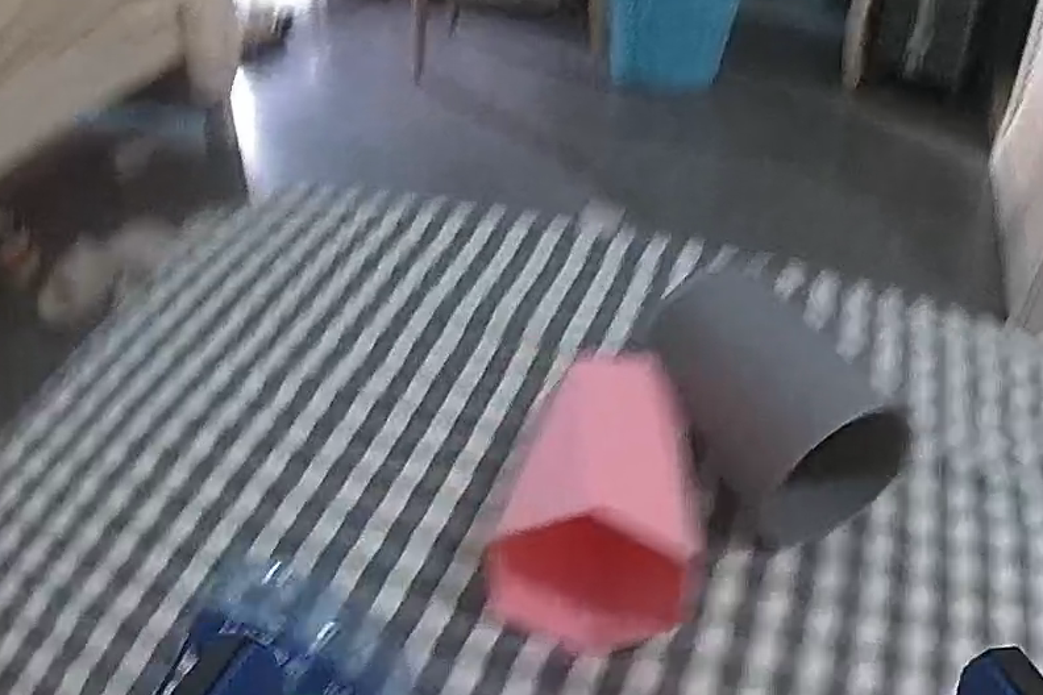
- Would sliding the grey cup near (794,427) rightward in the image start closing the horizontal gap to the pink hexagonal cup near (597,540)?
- no
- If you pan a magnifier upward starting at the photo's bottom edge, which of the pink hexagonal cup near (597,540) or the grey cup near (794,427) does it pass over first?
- the pink hexagonal cup
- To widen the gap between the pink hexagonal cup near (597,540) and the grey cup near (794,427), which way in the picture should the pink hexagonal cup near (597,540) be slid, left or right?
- left
